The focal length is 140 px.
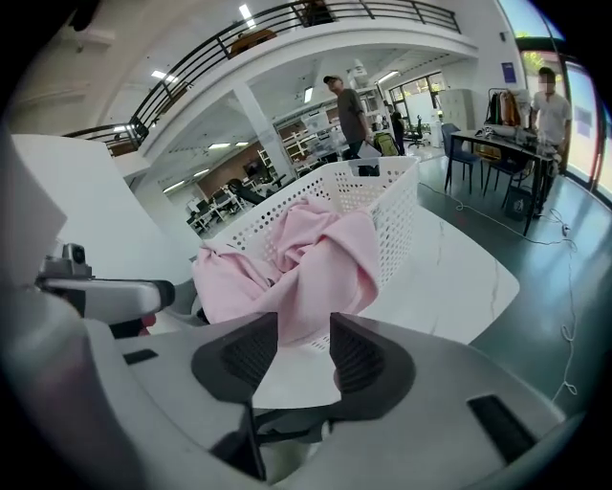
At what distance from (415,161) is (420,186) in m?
2.519

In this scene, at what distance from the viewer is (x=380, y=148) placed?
175.3 cm

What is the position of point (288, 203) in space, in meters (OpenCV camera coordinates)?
(-0.041, -0.104, 0.364)

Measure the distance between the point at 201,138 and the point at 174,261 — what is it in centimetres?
349.8

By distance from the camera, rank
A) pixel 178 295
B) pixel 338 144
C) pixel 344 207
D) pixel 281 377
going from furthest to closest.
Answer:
pixel 338 144 → pixel 178 295 → pixel 344 207 → pixel 281 377

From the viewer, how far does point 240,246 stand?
10.34 inches

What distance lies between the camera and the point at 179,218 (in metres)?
3.679

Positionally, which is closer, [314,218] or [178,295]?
[314,218]

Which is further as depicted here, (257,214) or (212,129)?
(212,129)

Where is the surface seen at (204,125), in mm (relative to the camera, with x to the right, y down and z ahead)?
(-2330, -2748, 2404)

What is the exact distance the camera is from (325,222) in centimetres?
28.7

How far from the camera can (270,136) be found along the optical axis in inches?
80.41

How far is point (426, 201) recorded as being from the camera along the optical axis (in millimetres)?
1557

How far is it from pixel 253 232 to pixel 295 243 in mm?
90

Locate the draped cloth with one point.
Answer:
[307, 257]

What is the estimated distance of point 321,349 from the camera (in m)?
0.244

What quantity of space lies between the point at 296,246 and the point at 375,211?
159mm

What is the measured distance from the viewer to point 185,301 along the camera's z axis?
0.857m
